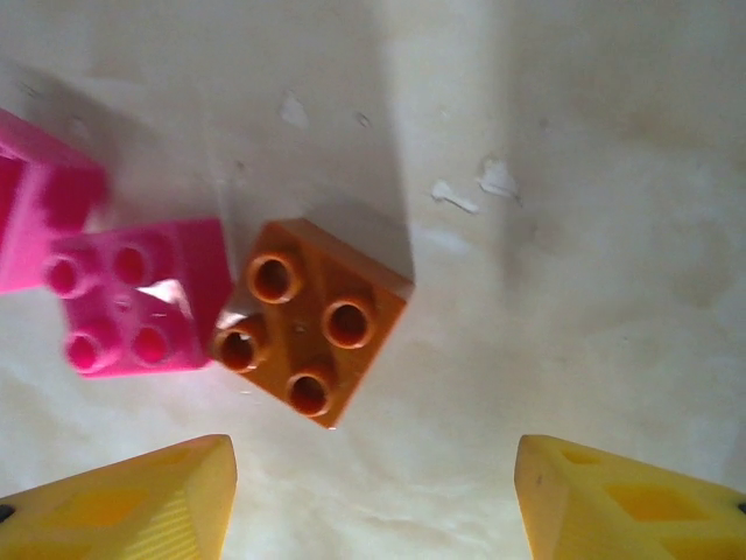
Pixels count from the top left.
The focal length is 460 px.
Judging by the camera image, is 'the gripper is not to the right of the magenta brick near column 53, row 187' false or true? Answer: False.
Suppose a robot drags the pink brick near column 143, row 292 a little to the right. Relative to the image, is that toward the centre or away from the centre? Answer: Toward the centre.
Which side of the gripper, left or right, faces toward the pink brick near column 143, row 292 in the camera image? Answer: Left.
